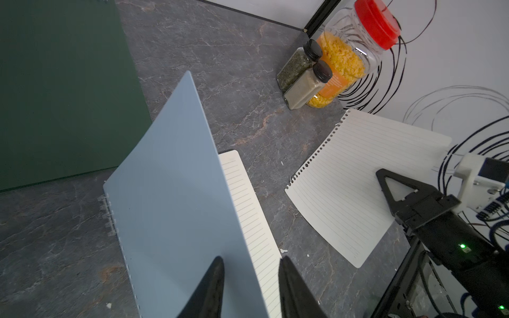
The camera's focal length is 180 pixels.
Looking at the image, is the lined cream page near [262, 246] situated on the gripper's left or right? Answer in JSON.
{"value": "right"}
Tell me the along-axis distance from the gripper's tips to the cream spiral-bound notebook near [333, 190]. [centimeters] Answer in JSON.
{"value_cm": 23.4}
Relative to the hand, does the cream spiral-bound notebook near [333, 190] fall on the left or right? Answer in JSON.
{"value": "right"}
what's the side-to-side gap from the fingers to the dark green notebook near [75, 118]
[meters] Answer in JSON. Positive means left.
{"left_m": 0.215}
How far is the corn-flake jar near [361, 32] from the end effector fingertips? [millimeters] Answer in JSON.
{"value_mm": 419}
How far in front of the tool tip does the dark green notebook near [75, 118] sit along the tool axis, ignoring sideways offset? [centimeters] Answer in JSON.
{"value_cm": 15.1}
